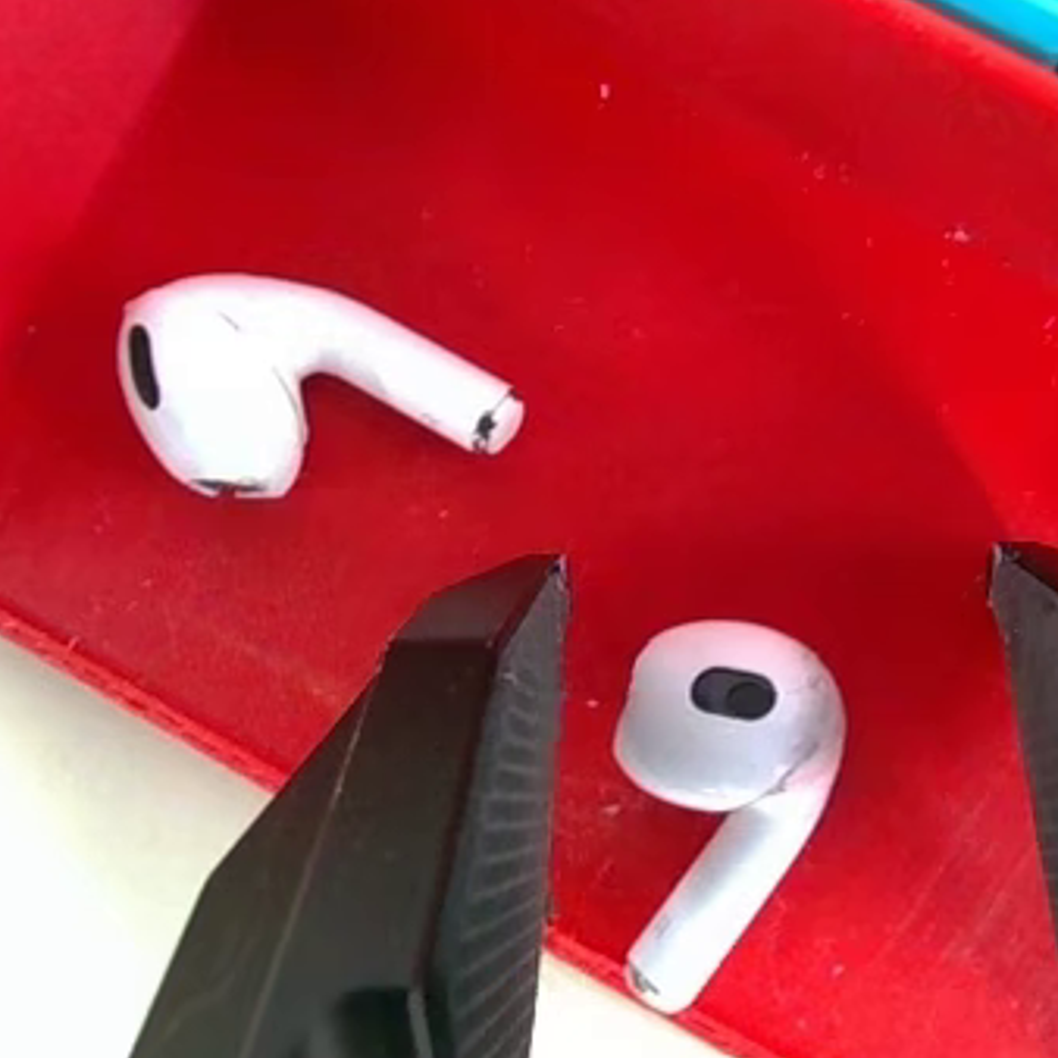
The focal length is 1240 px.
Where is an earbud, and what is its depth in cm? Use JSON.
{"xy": [217, 352], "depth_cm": 10.4}
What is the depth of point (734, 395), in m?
0.113
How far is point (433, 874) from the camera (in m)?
0.063
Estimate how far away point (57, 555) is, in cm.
11.5
